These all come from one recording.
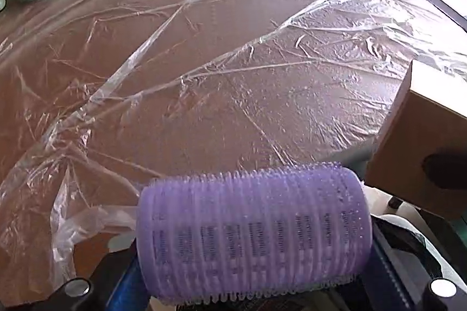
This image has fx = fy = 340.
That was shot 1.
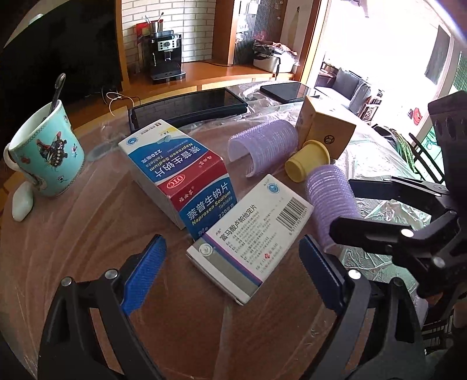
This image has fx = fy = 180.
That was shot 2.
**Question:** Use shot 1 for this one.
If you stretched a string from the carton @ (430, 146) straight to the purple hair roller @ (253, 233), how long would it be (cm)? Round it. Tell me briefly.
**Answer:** The distance from the carton @ (430, 146) to the purple hair roller @ (253, 233) is 10 cm.

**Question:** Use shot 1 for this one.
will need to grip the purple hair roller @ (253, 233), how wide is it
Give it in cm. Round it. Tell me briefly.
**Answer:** To grasp the purple hair roller @ (253, 233), the gripper must open about 4 cm.

